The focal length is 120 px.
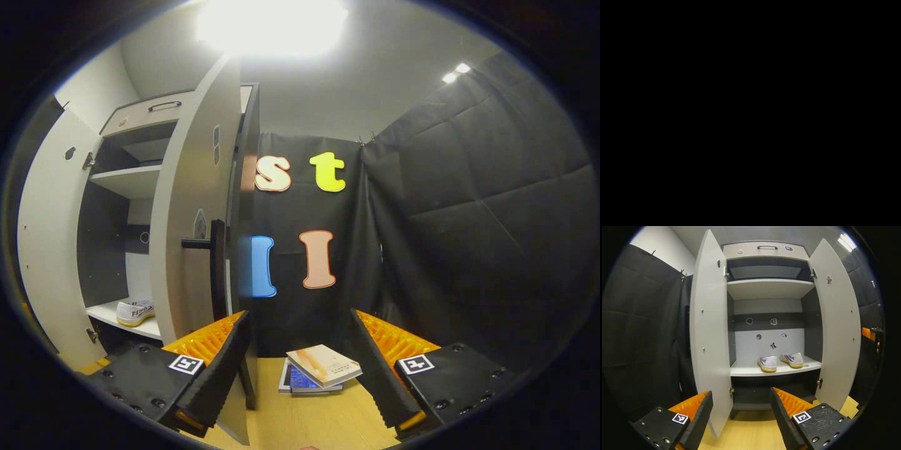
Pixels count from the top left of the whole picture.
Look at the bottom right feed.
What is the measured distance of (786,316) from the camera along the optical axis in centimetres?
78.5

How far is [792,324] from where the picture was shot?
31.08 inches

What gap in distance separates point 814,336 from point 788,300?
33.7 cm

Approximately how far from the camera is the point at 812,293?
0.58 m

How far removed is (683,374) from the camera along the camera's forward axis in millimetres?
1212

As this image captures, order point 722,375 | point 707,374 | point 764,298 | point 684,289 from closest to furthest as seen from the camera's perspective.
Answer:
point 707,374, point 722,375, point 764,298, point 684,289

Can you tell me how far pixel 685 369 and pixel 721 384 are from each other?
1040mm

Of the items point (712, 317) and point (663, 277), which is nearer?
point (712, 317)

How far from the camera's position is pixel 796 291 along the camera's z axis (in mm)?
636

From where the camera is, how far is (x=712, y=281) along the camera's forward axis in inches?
14.16

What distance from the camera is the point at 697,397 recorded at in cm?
12.1

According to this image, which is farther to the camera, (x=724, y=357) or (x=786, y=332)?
(x=786, y=332)

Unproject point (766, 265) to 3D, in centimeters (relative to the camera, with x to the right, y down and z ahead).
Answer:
(9.5, -47.6, 58.1)

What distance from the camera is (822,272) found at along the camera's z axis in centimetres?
41.1

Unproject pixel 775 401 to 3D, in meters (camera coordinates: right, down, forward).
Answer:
(0.031, 0.088, 0.126)

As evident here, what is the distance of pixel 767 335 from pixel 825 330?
1.269ft

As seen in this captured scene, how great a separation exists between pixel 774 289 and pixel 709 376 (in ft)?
1.91
